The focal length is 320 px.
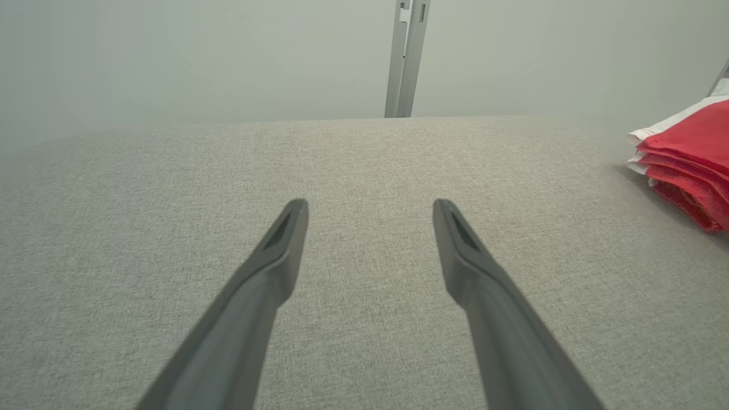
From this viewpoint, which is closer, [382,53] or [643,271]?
[643,271]

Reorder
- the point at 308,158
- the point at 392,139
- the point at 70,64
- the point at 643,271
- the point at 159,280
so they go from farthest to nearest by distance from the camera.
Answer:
the point at 70,64
the point at 392,139
the point at 308,158
the point at 643,271
the point at 159,280

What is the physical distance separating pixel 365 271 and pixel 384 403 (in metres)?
0.082

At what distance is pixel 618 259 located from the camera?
25.6 centimetres

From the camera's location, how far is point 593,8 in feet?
2.434

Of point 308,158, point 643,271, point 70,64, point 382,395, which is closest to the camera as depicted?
point 382,395

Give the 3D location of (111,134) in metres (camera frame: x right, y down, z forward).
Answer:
(-0.329, -0.092, 0.388)

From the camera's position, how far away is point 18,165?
32.1cm

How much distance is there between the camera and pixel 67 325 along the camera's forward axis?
177 millimetres

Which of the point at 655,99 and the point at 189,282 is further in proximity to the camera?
the point at 655,99

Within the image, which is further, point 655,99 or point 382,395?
point 655,99

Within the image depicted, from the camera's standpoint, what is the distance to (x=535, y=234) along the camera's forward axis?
0.268 m

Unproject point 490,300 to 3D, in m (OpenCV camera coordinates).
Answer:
(0.028, 0.021, 0.072)

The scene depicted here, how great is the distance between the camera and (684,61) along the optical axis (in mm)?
900

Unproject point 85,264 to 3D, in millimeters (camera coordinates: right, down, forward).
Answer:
(-197, 43, 211)

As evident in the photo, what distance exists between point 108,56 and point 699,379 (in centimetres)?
89.7

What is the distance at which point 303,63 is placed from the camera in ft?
2.190

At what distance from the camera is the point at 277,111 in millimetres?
715

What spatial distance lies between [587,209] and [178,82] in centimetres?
73.3

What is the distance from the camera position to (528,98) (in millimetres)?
856

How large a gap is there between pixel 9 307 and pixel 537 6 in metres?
0.982

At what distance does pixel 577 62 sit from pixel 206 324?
1.054 m

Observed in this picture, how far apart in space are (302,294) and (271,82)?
59.5 cm
